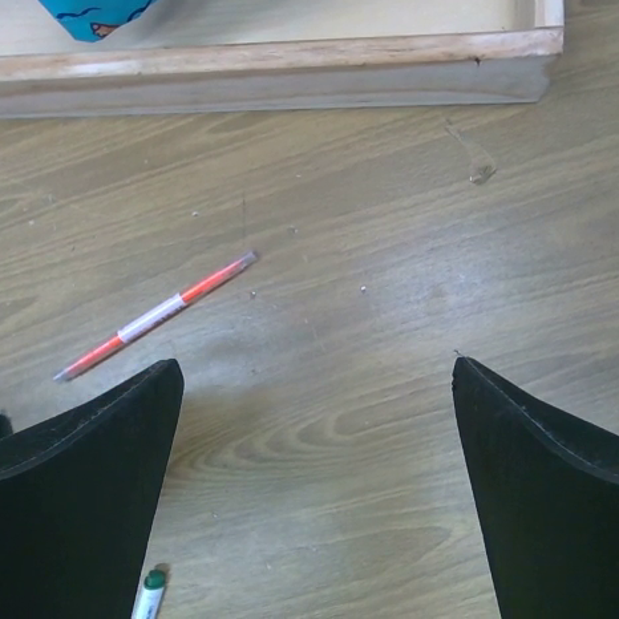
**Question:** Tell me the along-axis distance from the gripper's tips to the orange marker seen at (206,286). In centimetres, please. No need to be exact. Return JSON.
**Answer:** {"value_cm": 14}

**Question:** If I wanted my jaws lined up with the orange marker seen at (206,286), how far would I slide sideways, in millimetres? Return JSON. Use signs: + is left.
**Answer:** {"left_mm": 76}

